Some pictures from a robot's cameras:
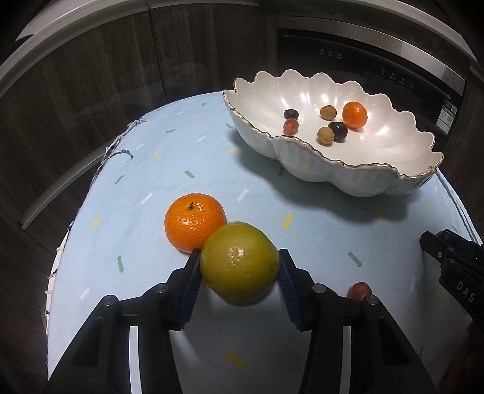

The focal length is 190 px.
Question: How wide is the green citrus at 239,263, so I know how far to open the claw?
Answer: about 4.7 centimetres

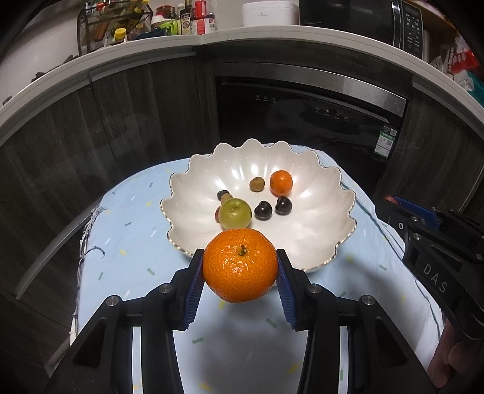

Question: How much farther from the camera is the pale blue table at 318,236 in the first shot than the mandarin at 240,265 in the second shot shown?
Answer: 4.8 centimetres

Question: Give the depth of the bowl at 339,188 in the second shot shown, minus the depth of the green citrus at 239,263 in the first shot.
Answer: 17.8 centimetres

